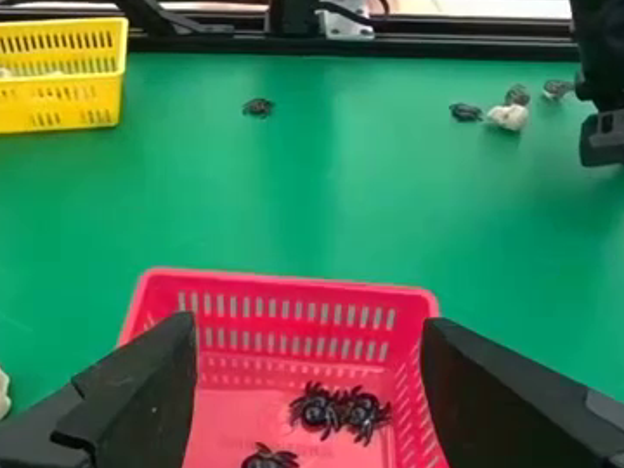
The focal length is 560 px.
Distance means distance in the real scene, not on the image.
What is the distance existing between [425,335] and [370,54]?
55.7 cm

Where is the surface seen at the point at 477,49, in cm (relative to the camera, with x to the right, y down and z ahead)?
(17.6, -19.9, 62.4)

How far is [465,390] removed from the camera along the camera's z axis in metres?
0.09

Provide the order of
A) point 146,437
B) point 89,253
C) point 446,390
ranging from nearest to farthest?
point 146,437
point 446,390
point 89,253

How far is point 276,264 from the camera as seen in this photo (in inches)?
15.01

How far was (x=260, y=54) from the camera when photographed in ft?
2.00

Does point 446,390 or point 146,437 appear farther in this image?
point 446,390

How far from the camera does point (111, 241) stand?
15.13 inches

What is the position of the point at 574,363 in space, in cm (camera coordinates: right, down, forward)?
(15.3, 7.6, 34.2)

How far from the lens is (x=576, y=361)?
13.50 inches

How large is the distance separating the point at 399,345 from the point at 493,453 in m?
0.23

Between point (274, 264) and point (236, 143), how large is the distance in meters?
0.15

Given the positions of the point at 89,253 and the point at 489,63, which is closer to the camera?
the point at 89,253

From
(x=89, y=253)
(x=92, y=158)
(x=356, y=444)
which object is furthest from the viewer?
(x=92, y=158)

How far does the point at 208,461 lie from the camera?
27.3cm

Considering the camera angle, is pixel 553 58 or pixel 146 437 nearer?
pixel 146 437

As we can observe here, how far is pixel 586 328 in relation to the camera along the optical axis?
0.36 meters

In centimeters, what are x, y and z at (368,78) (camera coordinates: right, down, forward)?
(5.6, -15.9, 58.4)

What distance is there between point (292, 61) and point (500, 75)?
0.715 feet

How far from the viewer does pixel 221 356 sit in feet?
1.03

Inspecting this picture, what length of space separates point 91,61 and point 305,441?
424mm

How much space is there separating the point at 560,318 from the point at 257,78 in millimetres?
362

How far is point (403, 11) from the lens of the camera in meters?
0.67
